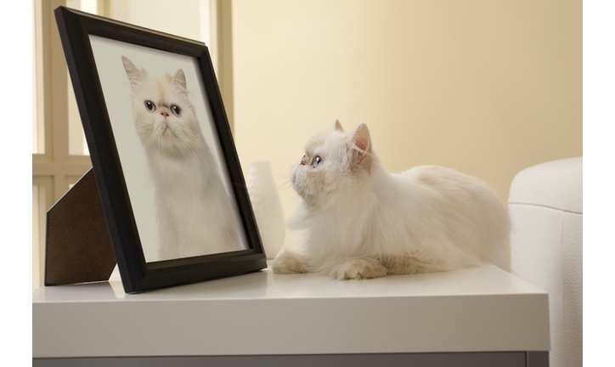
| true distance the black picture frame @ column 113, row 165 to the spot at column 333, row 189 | 29.3 centimeters. |
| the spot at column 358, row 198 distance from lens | 80.7 centimeters. |
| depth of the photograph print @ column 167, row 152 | 80.1 centimeters. |
